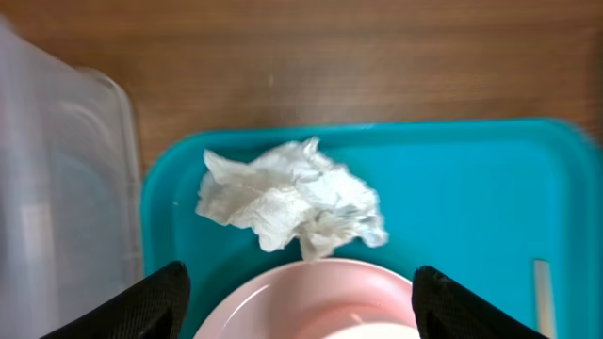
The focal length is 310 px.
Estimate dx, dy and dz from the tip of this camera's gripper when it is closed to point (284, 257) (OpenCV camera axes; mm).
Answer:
(-11, 24, 107)

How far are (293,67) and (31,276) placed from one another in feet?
0.67

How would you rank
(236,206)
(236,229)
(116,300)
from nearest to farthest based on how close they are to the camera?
(116,300) → (236,206) → (236,229)

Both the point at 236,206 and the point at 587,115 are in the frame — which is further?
the point at 587,115

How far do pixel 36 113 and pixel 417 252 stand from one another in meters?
0.26

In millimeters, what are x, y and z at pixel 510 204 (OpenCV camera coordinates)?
(145, 24, 212)

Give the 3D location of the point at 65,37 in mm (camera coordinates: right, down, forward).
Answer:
(-148, -83, 189)

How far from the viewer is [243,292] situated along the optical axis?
0.18 meters

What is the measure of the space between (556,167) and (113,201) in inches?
11.75

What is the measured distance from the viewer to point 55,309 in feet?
0.62

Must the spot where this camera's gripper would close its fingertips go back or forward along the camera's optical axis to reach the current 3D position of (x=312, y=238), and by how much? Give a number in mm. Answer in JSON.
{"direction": "forward", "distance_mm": 90}

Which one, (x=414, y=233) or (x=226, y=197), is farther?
(x=414, y=233)

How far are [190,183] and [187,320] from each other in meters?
0.09

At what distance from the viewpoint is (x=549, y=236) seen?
215 mm

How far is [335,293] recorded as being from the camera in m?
0.18

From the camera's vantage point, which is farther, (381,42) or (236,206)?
(381,42)

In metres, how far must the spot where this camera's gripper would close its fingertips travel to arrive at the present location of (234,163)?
0.10

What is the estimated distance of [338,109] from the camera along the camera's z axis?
0.20 meters

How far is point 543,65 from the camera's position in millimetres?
210

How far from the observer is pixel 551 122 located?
0.20 m

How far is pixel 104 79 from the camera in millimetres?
188

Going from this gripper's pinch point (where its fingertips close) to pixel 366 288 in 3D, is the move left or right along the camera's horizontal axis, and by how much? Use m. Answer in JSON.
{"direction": "right", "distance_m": 0.040}

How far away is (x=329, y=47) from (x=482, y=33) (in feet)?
0.35

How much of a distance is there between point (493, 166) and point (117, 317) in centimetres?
22.7

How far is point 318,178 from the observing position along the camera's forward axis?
182mm

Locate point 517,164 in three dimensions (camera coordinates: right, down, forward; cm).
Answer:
(15.0, -0.4, 21.1)

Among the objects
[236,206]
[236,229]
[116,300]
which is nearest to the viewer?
[116,300]
